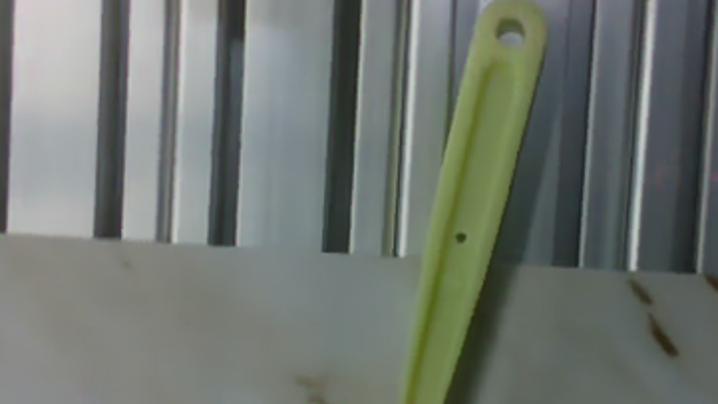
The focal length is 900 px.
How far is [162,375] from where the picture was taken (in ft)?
0.936

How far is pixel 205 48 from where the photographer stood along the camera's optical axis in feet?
0.941

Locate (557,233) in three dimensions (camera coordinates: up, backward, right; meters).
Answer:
(-0.009, -0.265, 0.059)

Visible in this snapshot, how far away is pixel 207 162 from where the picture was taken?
28.7 cm

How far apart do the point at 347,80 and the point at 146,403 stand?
120 millimetres

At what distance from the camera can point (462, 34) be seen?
0.270m

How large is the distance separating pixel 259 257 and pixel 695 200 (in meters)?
0.133

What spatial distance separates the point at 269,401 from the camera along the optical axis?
0.280 metres

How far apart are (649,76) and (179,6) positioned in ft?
0.479

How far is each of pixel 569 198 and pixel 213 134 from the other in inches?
4.44

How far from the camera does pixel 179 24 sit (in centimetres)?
28.8

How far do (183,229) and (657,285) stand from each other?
14.6cm

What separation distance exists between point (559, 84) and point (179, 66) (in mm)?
119

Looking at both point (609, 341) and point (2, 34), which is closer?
point (609, 341)

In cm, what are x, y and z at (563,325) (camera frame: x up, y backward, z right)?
(-3.6, -26.0, 6.0)

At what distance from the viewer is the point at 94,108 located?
11.54 inches

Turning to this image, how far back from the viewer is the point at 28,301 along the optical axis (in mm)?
292

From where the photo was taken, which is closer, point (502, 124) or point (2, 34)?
point (502, 124)

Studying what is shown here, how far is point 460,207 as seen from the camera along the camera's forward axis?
0.843 feet

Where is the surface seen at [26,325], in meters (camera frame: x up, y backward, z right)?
(-0.040, -0.292, -0.106)

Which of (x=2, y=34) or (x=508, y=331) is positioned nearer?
(x=508, y=331)
